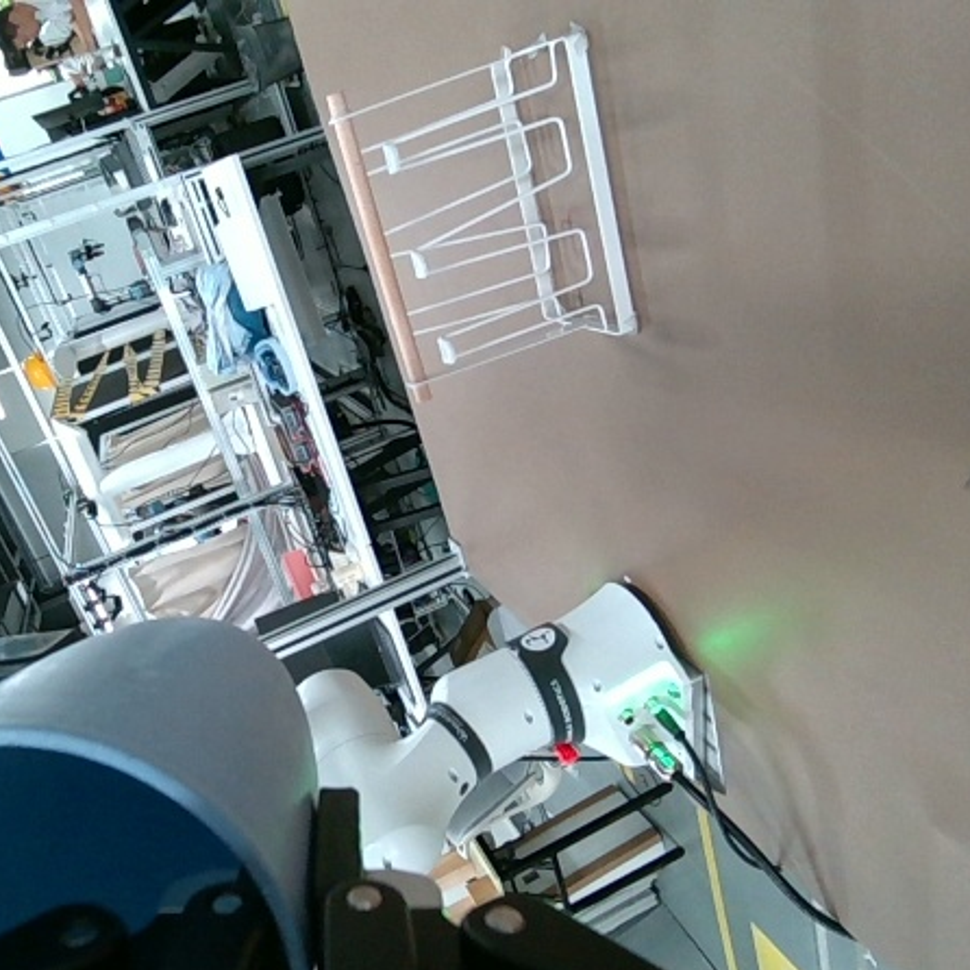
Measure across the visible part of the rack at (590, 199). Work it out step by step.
Actual size ~ 21.9 cm
Edges: (366, 252), (610, 181)
Size in pixels = sqrt((610 - 366)**2 + (252 - 181)**2) = 254 px
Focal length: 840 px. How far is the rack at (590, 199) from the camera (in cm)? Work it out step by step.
Depth = focal length * actual size / size in pixels = 840 * 21.9 / 254 = 72.4 cm
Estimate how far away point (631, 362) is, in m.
0.749
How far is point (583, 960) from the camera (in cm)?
10.1
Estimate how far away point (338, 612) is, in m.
1.747
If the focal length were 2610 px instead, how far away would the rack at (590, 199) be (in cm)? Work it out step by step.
Depth = focal length * actual size / size in pixels = 2610 * 21.9 / 254 = 225.0 cm
